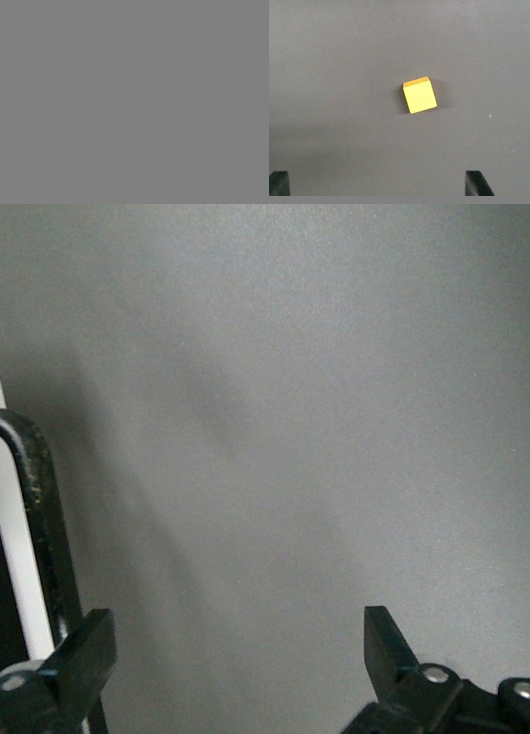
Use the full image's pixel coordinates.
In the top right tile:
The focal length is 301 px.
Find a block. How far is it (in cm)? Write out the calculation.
Location: (419, 95)
Edges: (405, 99), (433, 91)
Apparent size = √((433 − 405)² + (99 − 91)²) = 29 px
Actual size ≈ 5.3 cm
Depth = focal length × actual size / apparent size = 301 × 5.3 / 29 = 55.0 cm
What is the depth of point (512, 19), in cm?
56.8
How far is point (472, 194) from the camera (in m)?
0.135
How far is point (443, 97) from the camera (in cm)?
59.1
